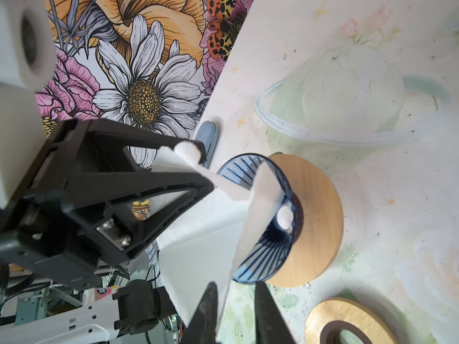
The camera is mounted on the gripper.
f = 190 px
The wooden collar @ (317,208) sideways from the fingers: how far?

7.2 cm right.

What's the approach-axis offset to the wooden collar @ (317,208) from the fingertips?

7.6 cm.

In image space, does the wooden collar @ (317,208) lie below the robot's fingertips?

No.

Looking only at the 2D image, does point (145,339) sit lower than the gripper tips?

Yes.

